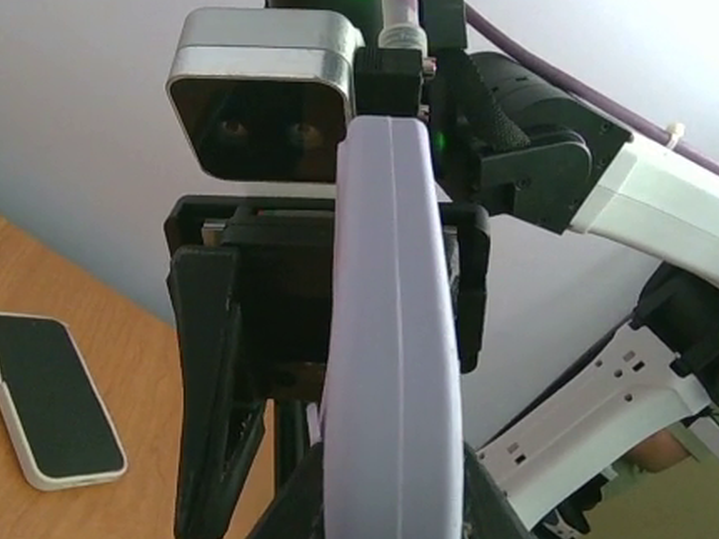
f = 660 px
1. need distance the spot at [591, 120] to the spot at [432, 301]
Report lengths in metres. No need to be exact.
roughly 0.23 m
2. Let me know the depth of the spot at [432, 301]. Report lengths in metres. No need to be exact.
Maybe 0.08 m.
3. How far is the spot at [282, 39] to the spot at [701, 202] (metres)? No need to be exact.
Close to 0.25 m.
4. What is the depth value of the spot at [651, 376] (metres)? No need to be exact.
Looks like 0.40 m.
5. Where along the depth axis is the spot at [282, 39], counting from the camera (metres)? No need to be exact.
0.16 m.
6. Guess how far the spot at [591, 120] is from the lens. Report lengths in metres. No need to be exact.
Approximately 0.28 m.
